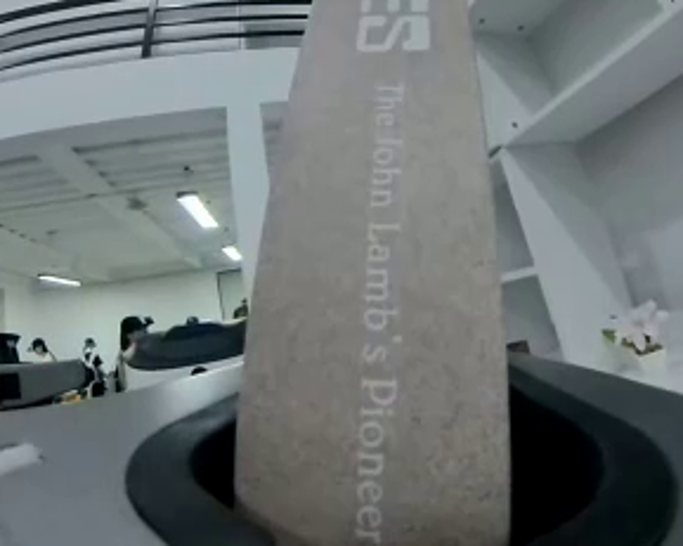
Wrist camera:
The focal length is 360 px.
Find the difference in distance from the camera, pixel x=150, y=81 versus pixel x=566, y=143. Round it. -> Around 1.4m deeper.
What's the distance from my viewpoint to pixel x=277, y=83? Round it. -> The camera is 2.2m from pixel x=277, y=83.
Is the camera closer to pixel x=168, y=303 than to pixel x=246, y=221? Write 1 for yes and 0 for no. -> 0
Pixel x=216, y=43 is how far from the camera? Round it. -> Maybe 2.4m.
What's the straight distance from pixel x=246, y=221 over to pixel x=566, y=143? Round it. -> About 1.8m.
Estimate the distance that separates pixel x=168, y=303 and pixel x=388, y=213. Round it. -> I'd say 7.0m.
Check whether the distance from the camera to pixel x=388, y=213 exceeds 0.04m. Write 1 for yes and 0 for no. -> 1
